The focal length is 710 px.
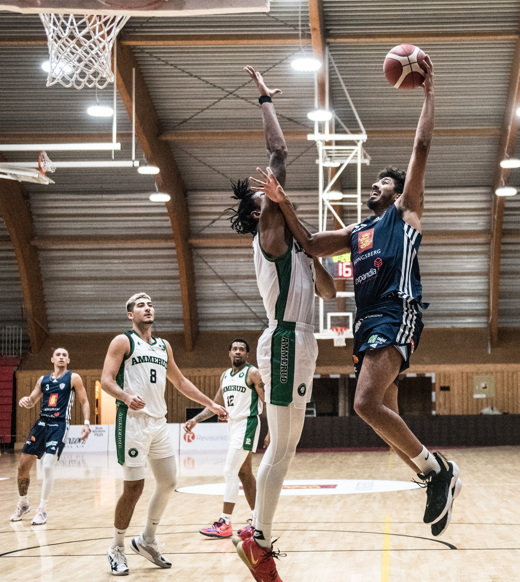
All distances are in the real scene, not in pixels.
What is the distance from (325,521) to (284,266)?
4.63m

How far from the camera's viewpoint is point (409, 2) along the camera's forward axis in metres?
15.6

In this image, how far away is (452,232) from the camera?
23271mm

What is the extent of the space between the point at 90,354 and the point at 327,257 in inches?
375

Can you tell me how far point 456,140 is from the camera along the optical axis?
66.9ft

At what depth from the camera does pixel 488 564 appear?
18.5 feet

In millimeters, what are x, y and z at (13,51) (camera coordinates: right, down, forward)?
(-5932, -5765, 17039)

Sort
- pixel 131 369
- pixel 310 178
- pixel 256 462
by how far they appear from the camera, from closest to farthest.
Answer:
pixel 131 369 → pixel 256 462 → pixel 310 178

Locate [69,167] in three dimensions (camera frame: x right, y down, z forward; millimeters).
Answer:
(-4851, -3152, 18004)

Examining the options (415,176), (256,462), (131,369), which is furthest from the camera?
(256,462)

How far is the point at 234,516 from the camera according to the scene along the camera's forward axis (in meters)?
8.69

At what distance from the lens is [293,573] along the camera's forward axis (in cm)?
547

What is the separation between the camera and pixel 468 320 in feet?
83.1

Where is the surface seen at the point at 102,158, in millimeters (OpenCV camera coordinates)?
(-4712, -3952, 21177)

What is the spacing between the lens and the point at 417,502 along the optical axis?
957 centimetres

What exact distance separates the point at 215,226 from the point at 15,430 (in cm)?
1041

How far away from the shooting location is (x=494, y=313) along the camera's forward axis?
79.0ft

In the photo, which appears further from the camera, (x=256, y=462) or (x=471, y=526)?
(x=256, y=462)

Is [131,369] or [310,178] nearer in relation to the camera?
[131,369]

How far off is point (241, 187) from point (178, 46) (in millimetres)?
13425

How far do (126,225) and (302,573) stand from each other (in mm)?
19432

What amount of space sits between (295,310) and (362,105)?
51.9 feet

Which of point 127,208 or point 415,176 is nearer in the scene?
point 415,176
